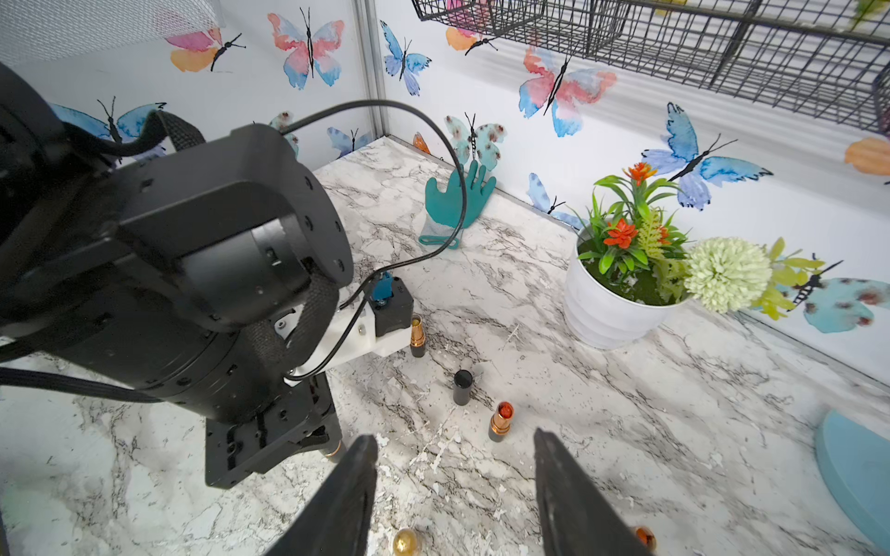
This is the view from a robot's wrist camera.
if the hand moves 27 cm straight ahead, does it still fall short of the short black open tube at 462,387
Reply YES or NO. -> NO
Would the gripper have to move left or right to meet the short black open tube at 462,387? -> right
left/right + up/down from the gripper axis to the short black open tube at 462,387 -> 1.4 cm to the right; 15.2 cm down
